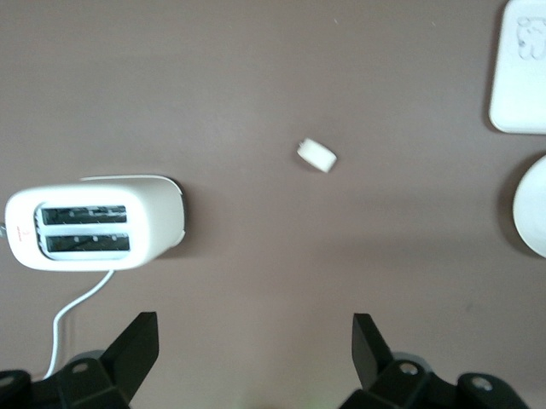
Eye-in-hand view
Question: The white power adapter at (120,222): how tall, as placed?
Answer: 6.2 inches

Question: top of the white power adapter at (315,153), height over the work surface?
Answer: 1.4 inches

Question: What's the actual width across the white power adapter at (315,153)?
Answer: 1.5 inches

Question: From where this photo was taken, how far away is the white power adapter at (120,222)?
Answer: 19.7 inches

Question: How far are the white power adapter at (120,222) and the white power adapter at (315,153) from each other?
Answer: 12.9 inches

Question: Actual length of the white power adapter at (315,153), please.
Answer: 2.5 inches

